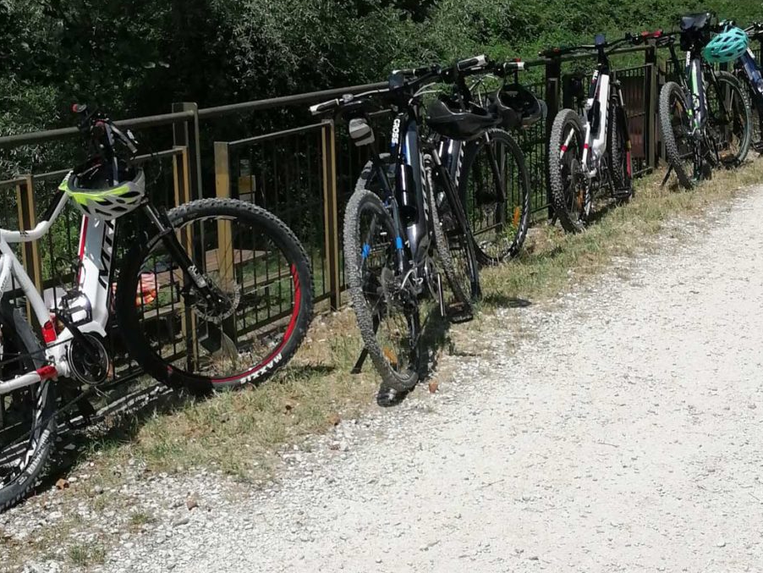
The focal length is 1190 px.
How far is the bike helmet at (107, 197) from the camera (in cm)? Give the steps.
Edges: (59, 188), (145, 184)
Real size ≈ 34.6 cm
Size in pixels = √((145 - 59)² + (188 - 184)²) = 86 px
Depth = focal length · real size / size in pixels = 1190 · 34.6 / 86 = 478.8 cm
